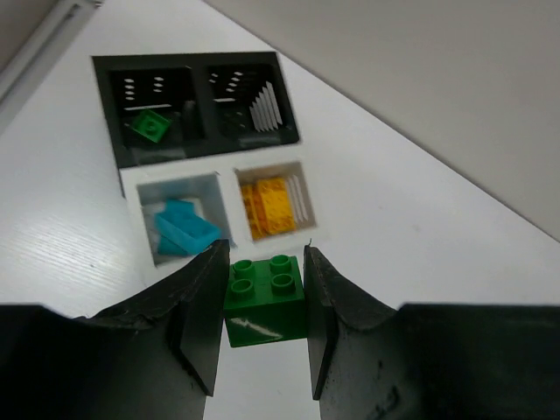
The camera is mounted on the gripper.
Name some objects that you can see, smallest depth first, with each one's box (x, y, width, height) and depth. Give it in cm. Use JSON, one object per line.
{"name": "blue toy block", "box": [155, 212, 65, 43], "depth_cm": 32.6}
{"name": "blue toy block", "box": [158, 235, 30, 21], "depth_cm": 32.8}
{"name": "black plastic bin", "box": [93, 52, 206, 116], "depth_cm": 34.3}
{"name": "blue toy block", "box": [164, 200, 31, 14], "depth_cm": 35.1}
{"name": "orange toy block", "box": [254, 178, 42, 56], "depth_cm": 40.2}

